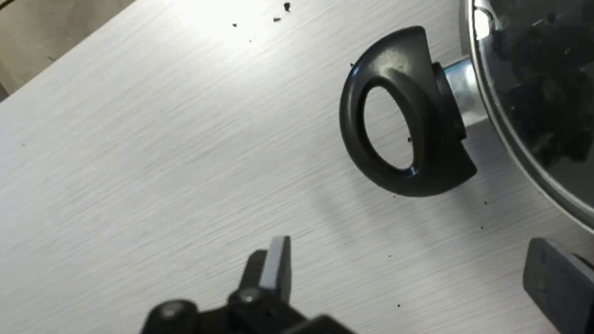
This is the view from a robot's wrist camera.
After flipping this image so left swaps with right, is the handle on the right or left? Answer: left
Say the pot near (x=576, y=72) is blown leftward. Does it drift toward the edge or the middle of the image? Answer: the middle
